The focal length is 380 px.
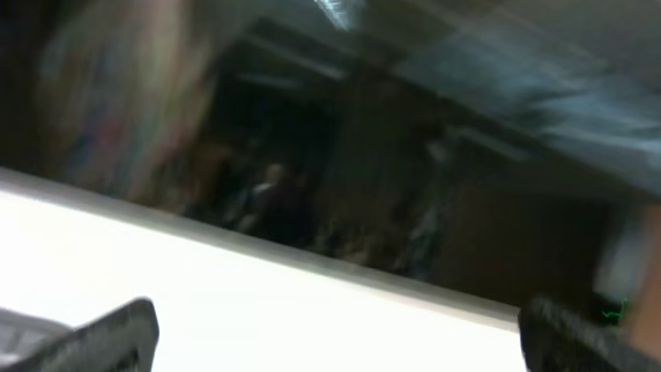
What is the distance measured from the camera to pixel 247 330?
0.60 meters

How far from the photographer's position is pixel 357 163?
2.10 metres

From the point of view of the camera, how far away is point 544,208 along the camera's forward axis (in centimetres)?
243.8

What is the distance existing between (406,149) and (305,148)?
586 millimetres

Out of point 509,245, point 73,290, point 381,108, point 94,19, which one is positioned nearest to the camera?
point 73,290

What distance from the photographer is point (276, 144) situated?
196.6 cm

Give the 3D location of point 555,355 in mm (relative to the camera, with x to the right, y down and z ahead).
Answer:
(48, 36, 79)

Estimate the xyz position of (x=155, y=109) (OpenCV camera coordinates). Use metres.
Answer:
(-0.822, -0.361, 1.766)

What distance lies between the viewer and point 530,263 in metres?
2.45

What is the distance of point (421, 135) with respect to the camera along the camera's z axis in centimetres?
217.3

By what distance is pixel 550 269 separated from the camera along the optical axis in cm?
247.7

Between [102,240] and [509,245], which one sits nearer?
[102,240]

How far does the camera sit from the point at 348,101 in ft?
6.73

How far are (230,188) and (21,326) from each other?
1496mm

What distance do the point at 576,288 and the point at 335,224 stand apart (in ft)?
5.79

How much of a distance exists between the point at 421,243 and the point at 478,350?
1561 millimetres

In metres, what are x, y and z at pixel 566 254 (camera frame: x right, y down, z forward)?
(1.586, 0.461, 2.478)

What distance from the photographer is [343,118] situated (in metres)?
2.05

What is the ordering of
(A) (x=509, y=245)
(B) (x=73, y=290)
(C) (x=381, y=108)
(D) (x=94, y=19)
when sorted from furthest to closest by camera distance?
(A) (x=509, y=245)
(C) (x=381, y=108)
(D) (x=94, y=19)
(B) (x=73, y=290)

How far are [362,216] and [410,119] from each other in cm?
62.1

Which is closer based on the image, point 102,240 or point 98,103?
point 102,240

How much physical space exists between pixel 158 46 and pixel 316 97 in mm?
777

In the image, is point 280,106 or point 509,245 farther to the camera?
point 509,245
